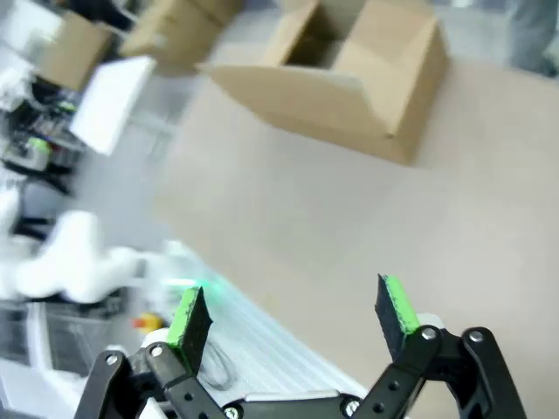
[request] So how far away from us is the point at (334, 148) in this picture?
Options: 11.3 inches | 23.7 inches | 2.6 inches | 5.4 inches
[reply] 23.7 inches
[request] In the actual world, the point at (171, 177) is how far from the point at (450, 274)?
Options: 14.7 inches | 31.9 inches | 6.8 inches | 3.1 inches
[reply] 31.9 inches
[request] Tell me how far into the scene the point at (514, 151) sits, measured from the camera.
Options: 22.9 inches | 34.1 inches | 15.3 inches | 50.8 inches
[reply] 15.3 inches
[request] Determine whether the point at (171, 177) is located at a distance greater than 56 inches from the camera.
Options: No | Yes
[reply] No
[request] What's the distance to the point at (242, 67) from the camera position?
Options: 38.5 inches | 8.0 inches | 17.6 inches
[reply] 17.6 inches
[request] How far into the scene is the point at (450, 274), counting from the camera?
Options: 16.2 inches | 9.0 inches
[reply] 16.2 inches
[request] The point at (390, 35) is how far from the camera?
Options: 3.7 inches | 36.4 inches | 17.0 inches | 8.0 inches
[reply] 17.0 inches
[request] Tell me how far into the scene the point at (406, 185) sits, measured from the camera.
Options: 98.0 inches | 19.4 inches | 57.2 inches | 33.3 inches
[reply] 19.4 inches
